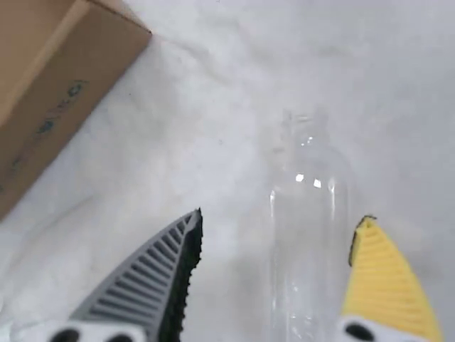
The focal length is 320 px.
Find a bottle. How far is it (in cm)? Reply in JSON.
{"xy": [310, 192], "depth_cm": 15.6}
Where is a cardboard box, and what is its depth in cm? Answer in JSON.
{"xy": [67, 49], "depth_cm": 11.9}
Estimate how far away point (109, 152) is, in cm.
16.5
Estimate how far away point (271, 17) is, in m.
0.14
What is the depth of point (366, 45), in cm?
13.8
